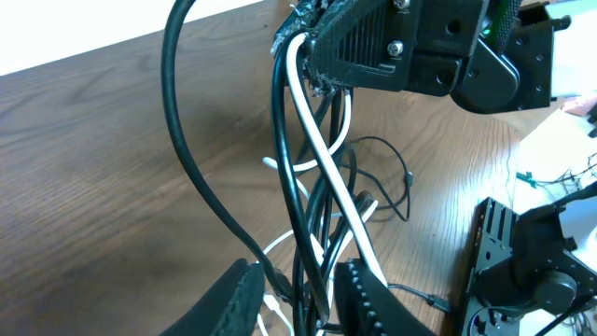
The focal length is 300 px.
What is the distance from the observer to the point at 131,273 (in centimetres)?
33.0

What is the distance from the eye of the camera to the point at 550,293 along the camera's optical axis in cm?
30.0

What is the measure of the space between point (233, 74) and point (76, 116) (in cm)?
28.5

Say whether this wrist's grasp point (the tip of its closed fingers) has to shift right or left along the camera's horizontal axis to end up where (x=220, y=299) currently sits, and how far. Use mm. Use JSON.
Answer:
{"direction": "left", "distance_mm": 17}

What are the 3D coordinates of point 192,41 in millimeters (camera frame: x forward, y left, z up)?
(653, 235, 275)

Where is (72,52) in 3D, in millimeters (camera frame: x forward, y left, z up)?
(526, 401, 203)

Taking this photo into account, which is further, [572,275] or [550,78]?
[572,275]

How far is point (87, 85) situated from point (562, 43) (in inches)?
23.63

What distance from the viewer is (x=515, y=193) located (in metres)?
0.61

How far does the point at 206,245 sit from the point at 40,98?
34.8cm

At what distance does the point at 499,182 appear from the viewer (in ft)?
2.04

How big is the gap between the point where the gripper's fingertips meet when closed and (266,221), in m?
0.33

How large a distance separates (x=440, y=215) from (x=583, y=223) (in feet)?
0.74

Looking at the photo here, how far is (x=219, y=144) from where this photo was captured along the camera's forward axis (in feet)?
1.59

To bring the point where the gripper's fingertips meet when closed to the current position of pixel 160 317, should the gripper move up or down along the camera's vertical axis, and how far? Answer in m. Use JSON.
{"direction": "down", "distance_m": 0.121}

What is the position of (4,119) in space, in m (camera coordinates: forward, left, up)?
(0.411, 0.406, 0.066)

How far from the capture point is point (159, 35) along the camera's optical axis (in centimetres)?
63.6

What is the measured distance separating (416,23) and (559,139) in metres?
3.37

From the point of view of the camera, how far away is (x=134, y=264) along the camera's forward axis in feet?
1.11

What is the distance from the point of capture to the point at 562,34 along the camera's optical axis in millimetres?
189

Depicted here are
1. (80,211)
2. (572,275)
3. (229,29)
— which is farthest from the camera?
(229,29)

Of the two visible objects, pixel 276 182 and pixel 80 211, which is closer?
pixel 80 211

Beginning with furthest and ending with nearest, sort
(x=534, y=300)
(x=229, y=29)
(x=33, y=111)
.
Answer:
(x=229, y=29) > (x=33, y=111) > (x=534, y=300)

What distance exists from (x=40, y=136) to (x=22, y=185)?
0.268ft

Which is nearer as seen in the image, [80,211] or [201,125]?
[80,211]

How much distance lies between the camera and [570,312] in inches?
12.30

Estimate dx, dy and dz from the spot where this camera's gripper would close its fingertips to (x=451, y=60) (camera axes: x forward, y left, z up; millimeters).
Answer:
(55, -76, 88)
